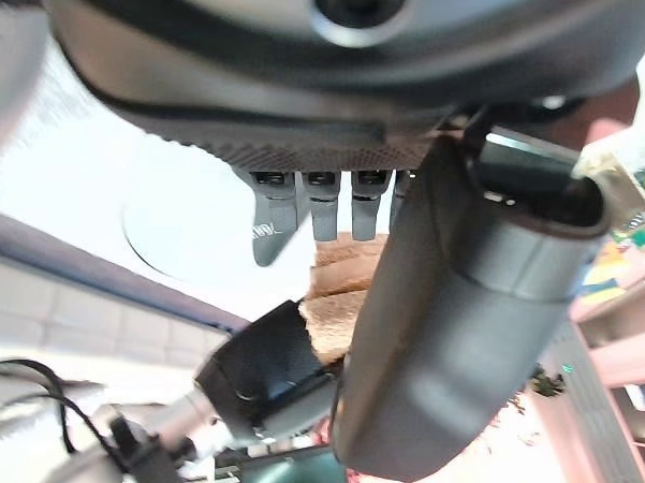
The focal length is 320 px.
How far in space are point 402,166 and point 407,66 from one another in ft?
0.120

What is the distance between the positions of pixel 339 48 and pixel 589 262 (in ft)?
0.167

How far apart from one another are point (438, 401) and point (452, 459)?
0.028 meters

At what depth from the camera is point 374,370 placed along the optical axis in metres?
0.074

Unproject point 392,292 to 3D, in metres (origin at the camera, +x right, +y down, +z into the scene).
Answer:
(0.015, 0.011, 0.069)

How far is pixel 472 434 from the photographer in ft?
0.239

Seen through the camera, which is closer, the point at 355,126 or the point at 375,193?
the point at 355,126

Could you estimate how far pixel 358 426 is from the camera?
0.083m

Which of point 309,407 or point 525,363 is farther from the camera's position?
point 309,407

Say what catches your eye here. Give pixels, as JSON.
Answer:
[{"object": "cloth", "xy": [335, 286]}]

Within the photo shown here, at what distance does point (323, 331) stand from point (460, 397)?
0.154 meters

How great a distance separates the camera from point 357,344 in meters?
0.086

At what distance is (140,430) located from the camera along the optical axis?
234 millimetres

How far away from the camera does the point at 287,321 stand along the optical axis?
0.861ft

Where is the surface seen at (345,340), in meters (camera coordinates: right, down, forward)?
(0.016, 0.067, 0.215)

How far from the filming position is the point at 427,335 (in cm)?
6.0

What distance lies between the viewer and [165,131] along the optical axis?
6.9 centimetres

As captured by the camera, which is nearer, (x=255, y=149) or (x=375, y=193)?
(x=255, y=149)
